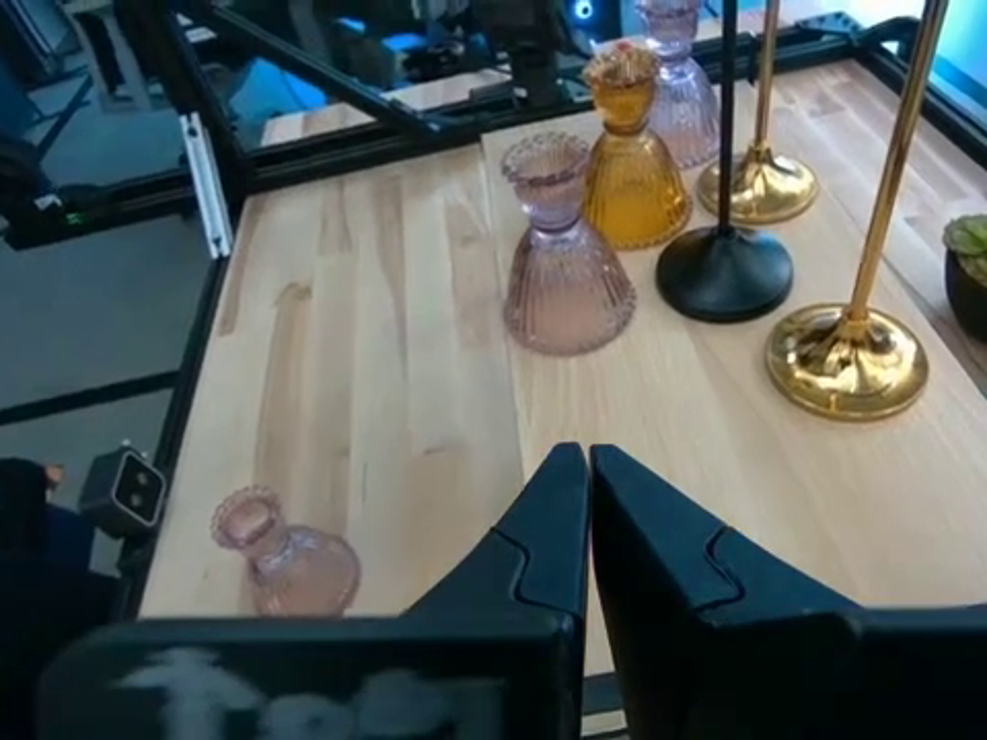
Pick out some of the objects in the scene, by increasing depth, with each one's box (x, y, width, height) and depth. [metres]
1. gold candlestick holder: [765, 0, 183, 421]; 0.280 m
2. pink glass vase: [502, 132, 133, 224]; 0.318 m
3. black candlestick holder: [656, 0, 138, 323]; 0.327 m
4. amber glass vase: [584, 43, 109, 208]; 0.368 m
5. gold candlestick holder: [697, 0, 121, 228]; 0.374 m
6. pink glass vase: [212, 485, 148, 132]; 0.397 m
7. pink glass vase: [635, 0, 85, 169]; 0.407 m

